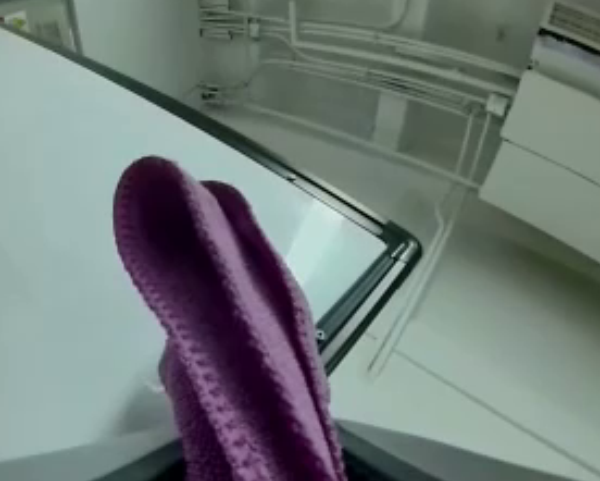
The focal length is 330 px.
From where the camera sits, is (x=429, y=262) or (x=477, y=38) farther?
(x=477, y=38)

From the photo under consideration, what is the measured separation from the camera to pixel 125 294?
150 millimetres

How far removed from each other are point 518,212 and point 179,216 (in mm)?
1383

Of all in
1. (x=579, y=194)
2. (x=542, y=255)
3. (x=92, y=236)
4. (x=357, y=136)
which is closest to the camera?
(x=92, y=236)

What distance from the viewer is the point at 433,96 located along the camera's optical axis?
1.428 m

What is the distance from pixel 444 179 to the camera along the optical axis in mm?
1526

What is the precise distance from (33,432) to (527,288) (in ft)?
4.780

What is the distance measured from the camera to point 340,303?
16.9cm

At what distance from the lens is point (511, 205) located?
45.75 inches

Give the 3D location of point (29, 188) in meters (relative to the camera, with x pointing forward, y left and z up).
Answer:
(0.191, 0.191, 0.040)

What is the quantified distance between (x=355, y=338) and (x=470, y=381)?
88.2 cm

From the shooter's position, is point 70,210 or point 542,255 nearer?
point 70,210

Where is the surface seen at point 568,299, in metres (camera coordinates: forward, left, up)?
(1.119, -1.087, -0.220)

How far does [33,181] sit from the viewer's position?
7.71 inches

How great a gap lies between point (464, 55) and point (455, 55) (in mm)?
37

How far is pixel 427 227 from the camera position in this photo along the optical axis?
1.341m

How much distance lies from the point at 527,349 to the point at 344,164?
117.2cm

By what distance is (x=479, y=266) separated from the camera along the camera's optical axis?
4.008 feet

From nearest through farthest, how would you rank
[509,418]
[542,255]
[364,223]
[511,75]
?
[364,223]
[509,418]
[511,75]
[542,255]

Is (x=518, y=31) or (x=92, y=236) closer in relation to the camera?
(x=92, y=236)

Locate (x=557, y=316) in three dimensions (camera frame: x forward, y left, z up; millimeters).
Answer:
(1042, -966, -269)

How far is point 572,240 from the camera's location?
1.047 meters

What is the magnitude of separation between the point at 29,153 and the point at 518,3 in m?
1.833
